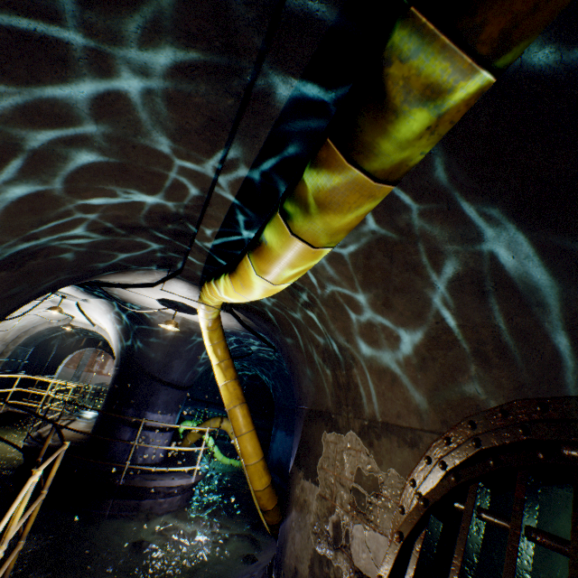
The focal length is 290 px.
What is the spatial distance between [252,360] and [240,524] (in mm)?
5723

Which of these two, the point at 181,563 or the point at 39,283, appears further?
the point at 181,563

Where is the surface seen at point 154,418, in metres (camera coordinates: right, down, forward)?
(-3.82, 3.69, 8.23)

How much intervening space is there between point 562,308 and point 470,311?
1.80 ft

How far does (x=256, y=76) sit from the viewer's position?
66.7 inches

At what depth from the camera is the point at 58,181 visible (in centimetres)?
223

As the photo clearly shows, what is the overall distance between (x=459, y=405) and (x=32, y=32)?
361 centimetres

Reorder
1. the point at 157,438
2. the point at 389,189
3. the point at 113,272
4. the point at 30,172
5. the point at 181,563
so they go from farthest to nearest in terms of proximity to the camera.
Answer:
the point at 157,438 → the point at 181,563 → the point at 113,272 → the point at 30,172 → the point at 389,189

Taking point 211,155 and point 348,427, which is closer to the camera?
point 211,155

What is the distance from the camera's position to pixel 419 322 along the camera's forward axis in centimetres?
269

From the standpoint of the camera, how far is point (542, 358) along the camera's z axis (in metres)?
1.94

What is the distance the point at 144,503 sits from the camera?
22.2 feet

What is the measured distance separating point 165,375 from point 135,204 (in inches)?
271

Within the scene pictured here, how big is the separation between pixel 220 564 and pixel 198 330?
5064mm

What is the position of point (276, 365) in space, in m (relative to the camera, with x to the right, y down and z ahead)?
(-0.50, 3.15, 11.94)

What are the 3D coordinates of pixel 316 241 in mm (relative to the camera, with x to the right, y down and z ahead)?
(148, -255, 1554)

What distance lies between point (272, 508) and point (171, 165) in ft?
19.9

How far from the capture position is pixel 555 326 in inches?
72.7

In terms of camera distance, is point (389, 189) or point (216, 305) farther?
point (216, 305)

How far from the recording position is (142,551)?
17.5ft

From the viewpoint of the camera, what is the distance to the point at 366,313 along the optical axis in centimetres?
321

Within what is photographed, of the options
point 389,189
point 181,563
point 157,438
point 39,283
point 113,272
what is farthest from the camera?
point 157,438

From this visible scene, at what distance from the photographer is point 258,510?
26.6 ft
